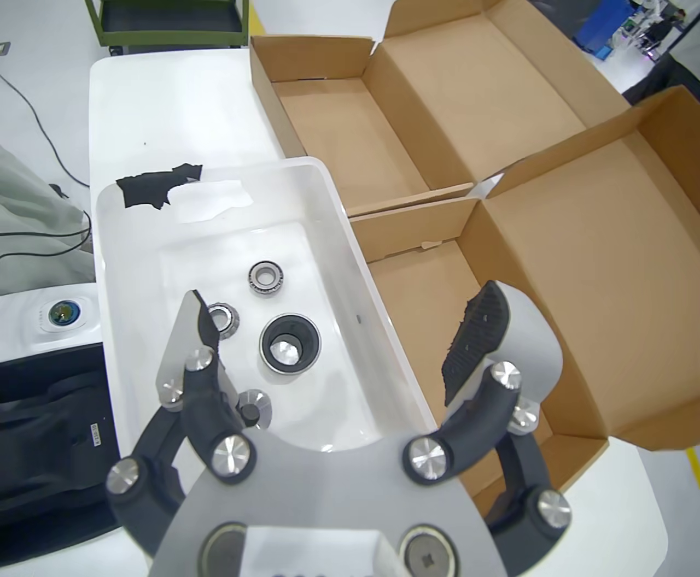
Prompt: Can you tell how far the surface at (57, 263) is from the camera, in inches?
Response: 21.2 inches.

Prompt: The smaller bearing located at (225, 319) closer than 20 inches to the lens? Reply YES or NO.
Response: YES.

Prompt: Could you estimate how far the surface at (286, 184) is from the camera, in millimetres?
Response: 274 millimetres.

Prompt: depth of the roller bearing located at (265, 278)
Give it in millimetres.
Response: 302 millimetres.

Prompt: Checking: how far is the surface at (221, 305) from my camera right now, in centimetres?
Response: 26.9 centimetres.

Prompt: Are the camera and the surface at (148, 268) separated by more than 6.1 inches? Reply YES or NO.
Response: YES.

